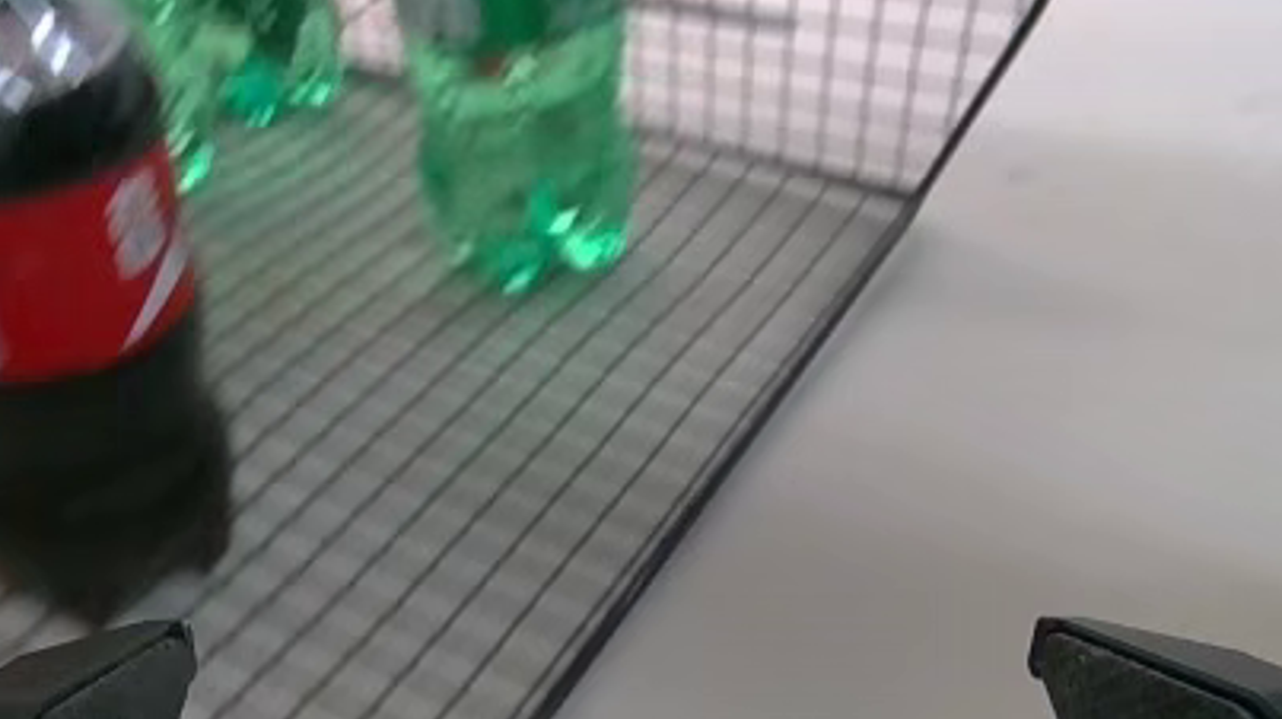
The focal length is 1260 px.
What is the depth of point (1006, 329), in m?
0.336
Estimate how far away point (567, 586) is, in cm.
26.9
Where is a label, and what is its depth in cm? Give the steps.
Position in the image: (36, 287)
Endpoints: (1, 201), (25, 380)
Span in pixels = √((25 - 1)² + (380 - 201)²) = 181 px
True span ≈ 3.1 cm
Depth = focal length × true span / span in pixels = 1260 × 3.1 / 181 = 21.6 cm
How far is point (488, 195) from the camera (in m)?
0.335
